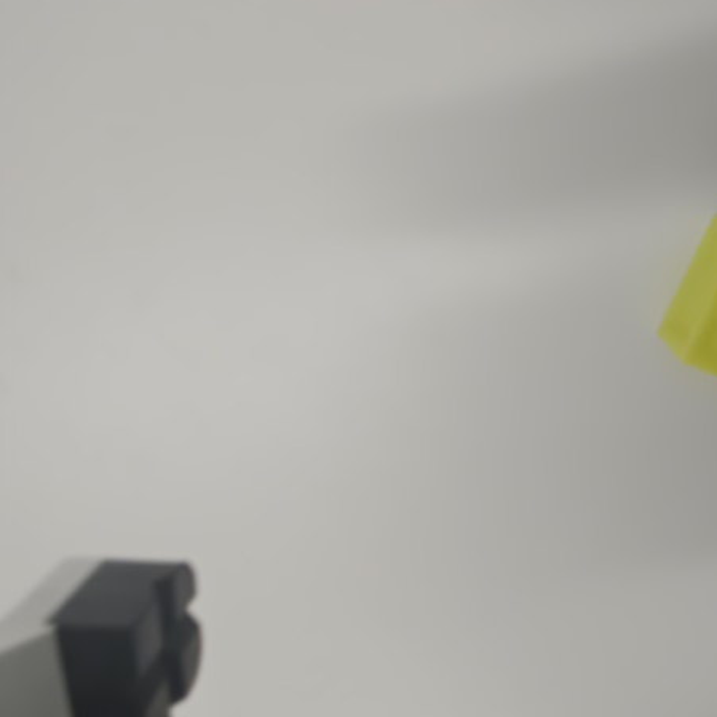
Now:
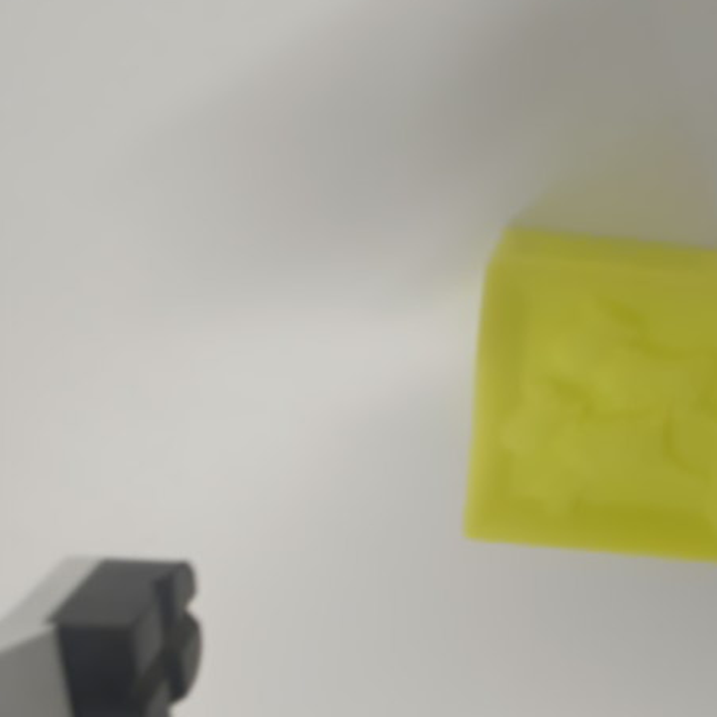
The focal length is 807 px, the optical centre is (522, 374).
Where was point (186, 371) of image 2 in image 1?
[504, 237]
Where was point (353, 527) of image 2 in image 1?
[565, 363]
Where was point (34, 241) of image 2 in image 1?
[448, 133]
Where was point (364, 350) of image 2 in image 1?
[613, 256]
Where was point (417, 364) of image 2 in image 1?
[640, 274]
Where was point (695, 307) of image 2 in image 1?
out of view
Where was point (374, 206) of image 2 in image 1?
[651, 174]
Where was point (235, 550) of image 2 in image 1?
[488, 356]
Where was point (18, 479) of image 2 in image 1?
[374, 272]
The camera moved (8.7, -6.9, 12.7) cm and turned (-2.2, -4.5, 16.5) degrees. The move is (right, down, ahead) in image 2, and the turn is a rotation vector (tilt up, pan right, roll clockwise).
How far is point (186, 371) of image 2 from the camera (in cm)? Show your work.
In image 1: (504, 237)
Lens distortion: small
Without the rotation = (504, 237) rotated by (2.2, 4.5, -16.5) degrees = (524, 207)
Shift in x = 524 − 186 = 338 px
Pixels from centre = 524 − 522 = 2 px
Depth = (focal length × move right − pixels from centre × move ahead) ÷ shift = (807 × 8.7 − 2 × 12.7) ÷ 338 = (7020.9 − 25.4) ÷ 338 = 6995.5 ÷ 338 = 20.7 cm
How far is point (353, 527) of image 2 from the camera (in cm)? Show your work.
In image 1: (565, 363)
Lens distortion: small
Without the rotation = (565, 363) rotated by (2.2, 4.5, -16.5) degrees = (619, 311)
Shift in x = 619 − 353 = 266 px
Pixels from centre = 619 − 522 = 97 px
Depth = (focal length × move right − pixels from centre × move ahead) ÷ shift = (807 × 8.7 − 97 × 12.7) ÷ 266 = (7020.9 − 1231.9) ÷ 266 = 5789 ÷ 266 = 21.8 cm
